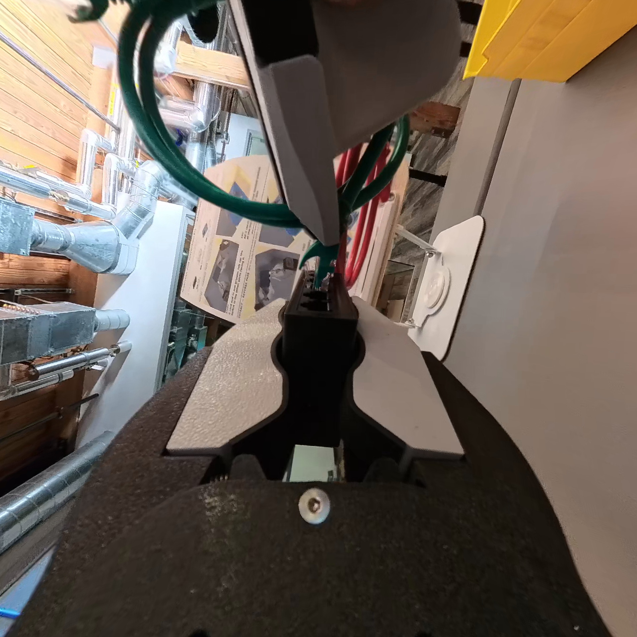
<question>Find the depth of the black switch @ x=318, y=362. Answer in centimeters.</question>
<answer>about 8.9 cm</answer>
<question>Is the spot at pixel x=109, y=381 nearer the camera than the spot at pixel x=122, y=444 is? Answer yes or no.</question>
<answer>no</answer>
<question>How far away from the viewer does the spot at pixel x=408, y=467 sit, in centimeters?</question>
<answer>about 6.3 cm</answer>
<question>Need to know how much deeper the spot at pixel x=37, y=536 is than the spot at pixel x=408, y=81. Answer in centimeters.</question>
<answer>about 232.1 cm</answer>
<question>What's the 3D distance the black switch @ x=318, y=362 to the spot at pixel x=408, y=81, in centimeters?</question>
<answer>about 8.6 cm</answer>
<question>Please report the distance between the lens and the spot at pixel x=54, y=128. Answer in centimeters.</question>
<answer>about 232.5 cm</answer>
<question>Let me know the depth of the spot at pixel x=255, y=177. Answer in centimeters.</question>
<answer>about 44.5 cm</answer>
